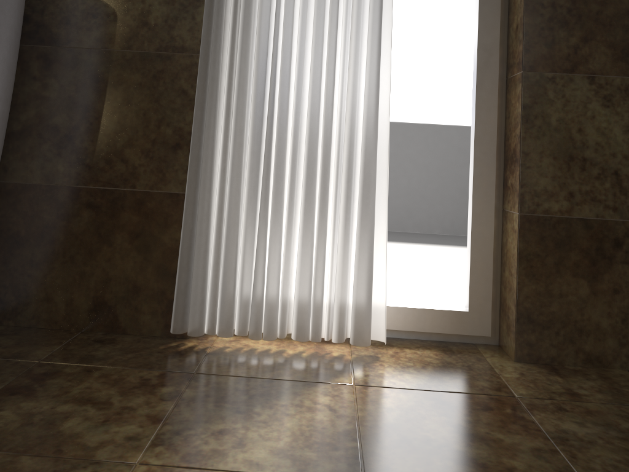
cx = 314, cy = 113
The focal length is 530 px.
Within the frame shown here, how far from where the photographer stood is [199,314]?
1252 mm

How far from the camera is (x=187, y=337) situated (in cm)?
131

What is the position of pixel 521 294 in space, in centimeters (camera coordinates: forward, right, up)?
(130, 51, -44)

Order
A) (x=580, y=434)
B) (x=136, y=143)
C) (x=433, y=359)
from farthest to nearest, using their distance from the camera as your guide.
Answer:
(x=136, y=143) > (x=433, y=359) > (x=580, y=434)

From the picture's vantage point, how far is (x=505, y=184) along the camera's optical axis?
1.42 metres

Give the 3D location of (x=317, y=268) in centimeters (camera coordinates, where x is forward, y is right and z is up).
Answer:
(127, 1, -37)

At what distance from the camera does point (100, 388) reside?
1.02 meters

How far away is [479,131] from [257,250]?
26.3 inches

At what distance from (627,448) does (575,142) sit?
26.2 inches

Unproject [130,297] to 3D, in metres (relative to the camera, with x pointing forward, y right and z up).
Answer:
(1.33, -0.46, -0.46)

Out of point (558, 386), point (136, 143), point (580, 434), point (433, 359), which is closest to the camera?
point (580, 434)

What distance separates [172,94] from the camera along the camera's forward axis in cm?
137

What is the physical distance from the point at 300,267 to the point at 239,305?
17 centimetres

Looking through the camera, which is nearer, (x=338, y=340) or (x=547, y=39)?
(x=338, y=340)

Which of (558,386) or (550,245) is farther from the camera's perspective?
(550,245)

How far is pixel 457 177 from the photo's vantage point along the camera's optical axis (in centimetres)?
387

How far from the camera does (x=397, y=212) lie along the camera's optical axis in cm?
386

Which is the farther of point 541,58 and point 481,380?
point 541,58

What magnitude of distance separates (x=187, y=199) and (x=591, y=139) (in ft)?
3.33

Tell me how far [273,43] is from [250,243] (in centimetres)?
49

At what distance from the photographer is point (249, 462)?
0.80m

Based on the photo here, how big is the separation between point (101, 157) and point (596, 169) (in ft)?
4.10

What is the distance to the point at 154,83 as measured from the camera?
137 centimetres
